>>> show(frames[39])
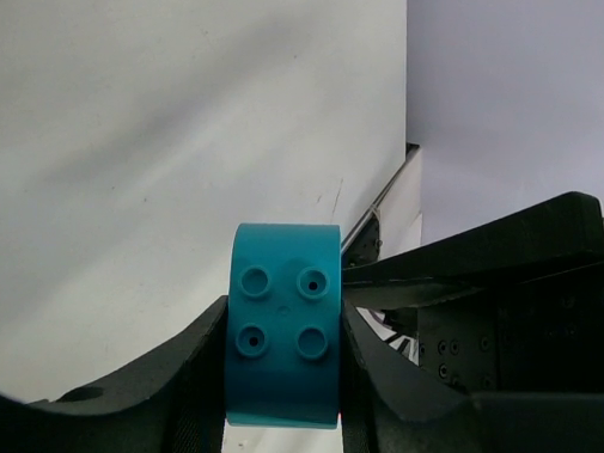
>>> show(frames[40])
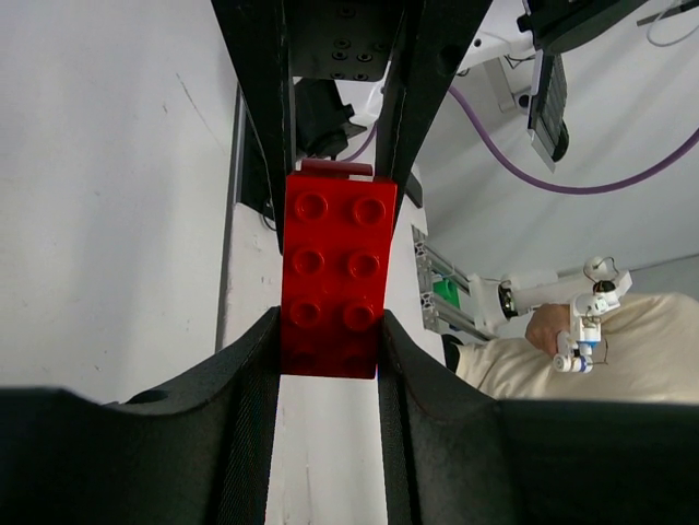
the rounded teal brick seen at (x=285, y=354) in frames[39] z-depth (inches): 5
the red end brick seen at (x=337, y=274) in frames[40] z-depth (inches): 5
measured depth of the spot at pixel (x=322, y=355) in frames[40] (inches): 5
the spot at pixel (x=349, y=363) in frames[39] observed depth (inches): 4
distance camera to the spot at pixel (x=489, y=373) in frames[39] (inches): 7
